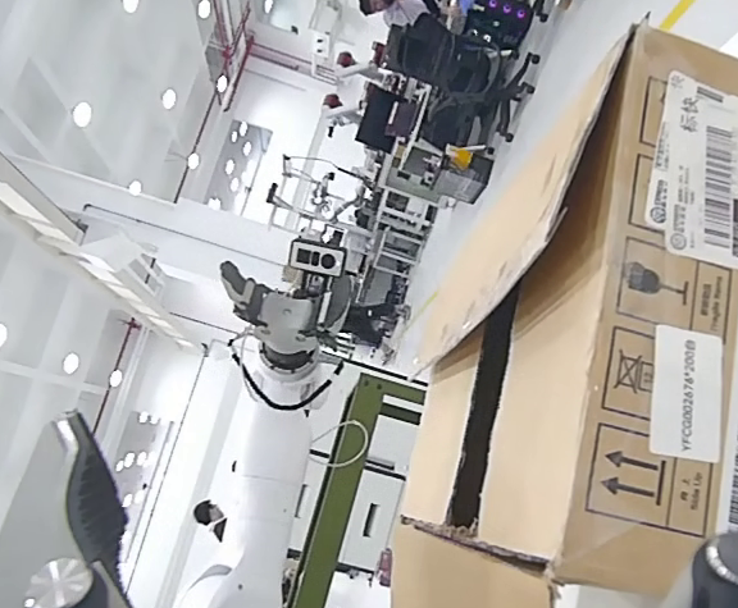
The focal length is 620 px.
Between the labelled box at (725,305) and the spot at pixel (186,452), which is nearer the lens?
The labelled box at (725,305).
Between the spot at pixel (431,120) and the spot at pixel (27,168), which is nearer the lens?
The spot at pixel (431,120).
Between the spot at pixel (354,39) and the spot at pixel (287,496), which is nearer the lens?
The spot at pixel (287,496).
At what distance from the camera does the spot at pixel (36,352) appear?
~6.55 metres.
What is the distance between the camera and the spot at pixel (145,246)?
~6.38 metres.
